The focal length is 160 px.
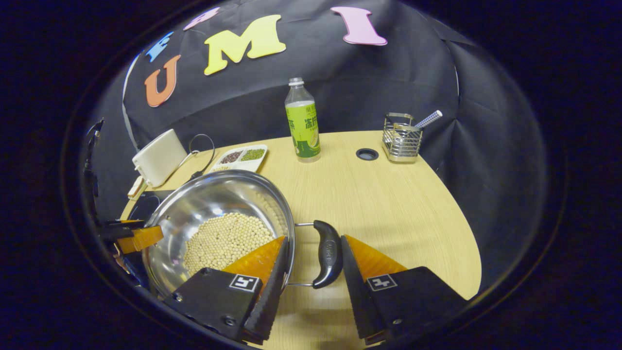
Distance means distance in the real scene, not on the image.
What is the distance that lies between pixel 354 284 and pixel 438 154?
35.38 inches

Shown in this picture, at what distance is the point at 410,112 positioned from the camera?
51.8 centimetres

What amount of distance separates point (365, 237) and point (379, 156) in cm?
24.1

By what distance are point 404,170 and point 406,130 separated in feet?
0.334

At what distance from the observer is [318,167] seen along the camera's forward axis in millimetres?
353

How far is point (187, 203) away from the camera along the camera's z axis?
0.728ft

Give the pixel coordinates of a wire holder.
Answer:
[400, 136]

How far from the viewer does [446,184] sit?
0.623m

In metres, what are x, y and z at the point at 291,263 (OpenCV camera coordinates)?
(-0.018, 0.079, 0.113)

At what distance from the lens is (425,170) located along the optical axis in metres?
0.297

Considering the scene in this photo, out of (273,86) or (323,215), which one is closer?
(323,215)

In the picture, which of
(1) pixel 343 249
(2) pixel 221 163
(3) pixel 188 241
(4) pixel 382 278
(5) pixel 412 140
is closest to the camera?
(4) pixel 382 278

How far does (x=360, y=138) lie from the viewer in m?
0.445

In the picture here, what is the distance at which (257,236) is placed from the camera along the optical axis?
0.210 metres

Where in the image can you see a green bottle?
(302,121)

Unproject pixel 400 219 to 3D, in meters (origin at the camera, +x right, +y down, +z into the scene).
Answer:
(0.141, 0.073, 0.216)

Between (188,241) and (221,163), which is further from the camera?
(221,163)

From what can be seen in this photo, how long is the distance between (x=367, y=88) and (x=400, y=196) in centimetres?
48.9

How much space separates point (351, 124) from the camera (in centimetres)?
59.2
